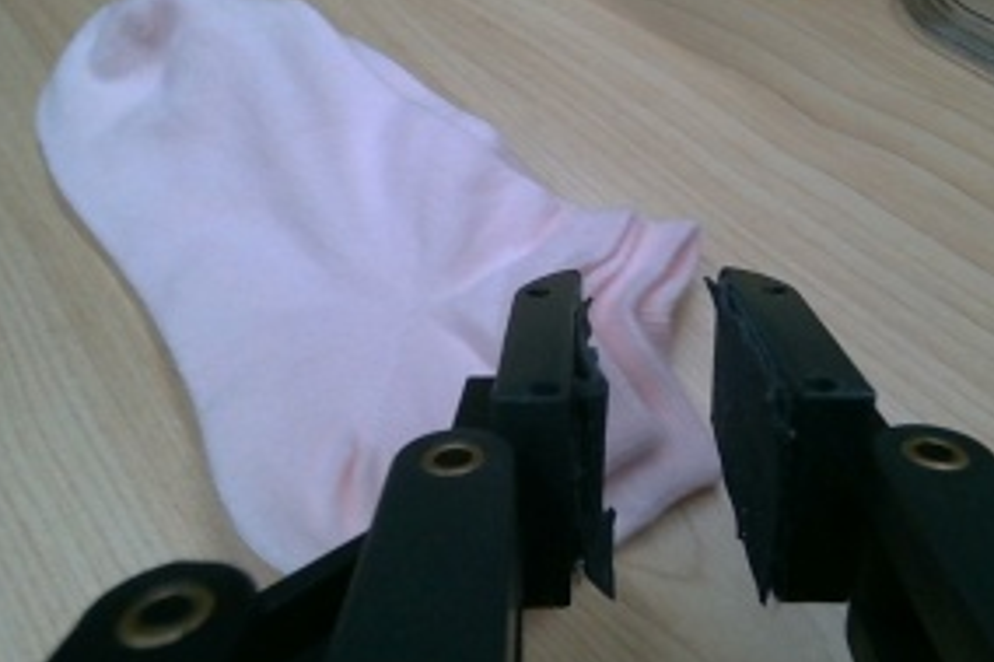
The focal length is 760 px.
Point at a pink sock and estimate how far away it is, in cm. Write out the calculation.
Position in the image: (323, 218)
Edges: (135, 286), (693, 233)
Span in the image = sqrt((693 - 135)^2 + (286 - 233)^2) = 561 px
True span: about 12.6 cm
Depth = focal length * true span / span in the image = 760 * 12.6 / 561 = 17.1 cm
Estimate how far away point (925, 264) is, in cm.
17.5
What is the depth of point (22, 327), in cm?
16.2
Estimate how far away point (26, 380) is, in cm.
15.5
